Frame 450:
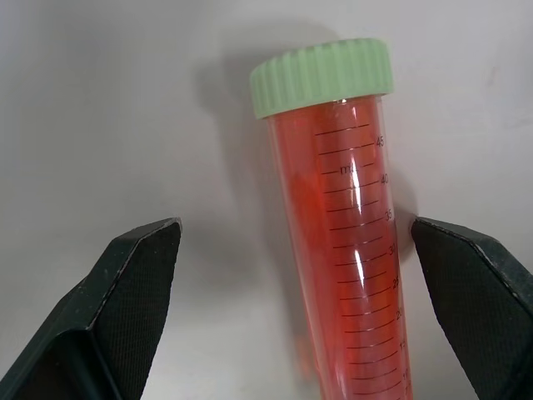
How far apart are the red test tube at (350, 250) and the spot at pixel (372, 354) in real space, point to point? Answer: 3.2 cm
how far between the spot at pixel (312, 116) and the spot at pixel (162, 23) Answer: 5.2 cm
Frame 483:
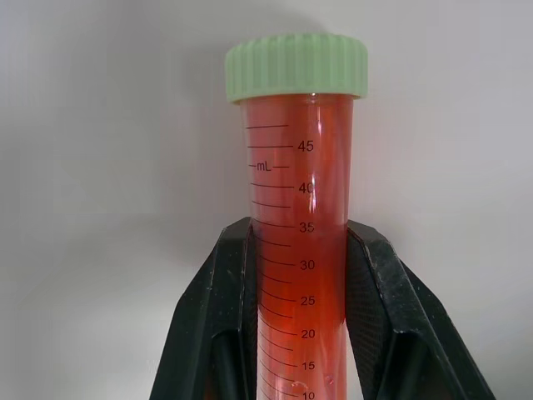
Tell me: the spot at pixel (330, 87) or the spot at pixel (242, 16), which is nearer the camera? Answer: the spot at pixel (330, 87)
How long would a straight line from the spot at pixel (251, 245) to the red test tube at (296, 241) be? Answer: 1.2 cm
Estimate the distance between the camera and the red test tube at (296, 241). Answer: 8.0 cm
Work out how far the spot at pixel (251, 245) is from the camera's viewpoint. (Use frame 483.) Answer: 8.3 cm
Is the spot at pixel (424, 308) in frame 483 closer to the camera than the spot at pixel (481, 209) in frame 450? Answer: yes
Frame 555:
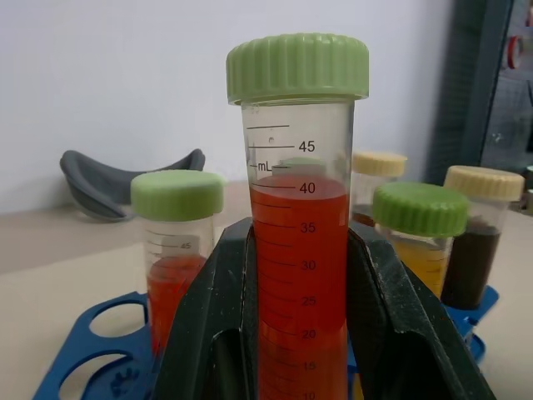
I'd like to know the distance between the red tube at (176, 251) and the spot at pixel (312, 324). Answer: 6.5 cm
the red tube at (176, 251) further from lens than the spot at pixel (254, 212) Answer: yes
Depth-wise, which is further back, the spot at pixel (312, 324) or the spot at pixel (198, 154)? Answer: the spot at pixel (198, 154)
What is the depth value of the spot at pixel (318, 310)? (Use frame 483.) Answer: 8.4 cm
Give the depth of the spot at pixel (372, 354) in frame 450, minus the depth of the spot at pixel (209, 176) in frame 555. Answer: -4.3 cm
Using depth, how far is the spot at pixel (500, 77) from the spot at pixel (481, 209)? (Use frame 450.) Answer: 3.8 cm
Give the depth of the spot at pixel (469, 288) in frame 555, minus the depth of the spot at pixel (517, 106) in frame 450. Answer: 8.2 cm
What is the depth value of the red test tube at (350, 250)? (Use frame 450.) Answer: 8.4 cm
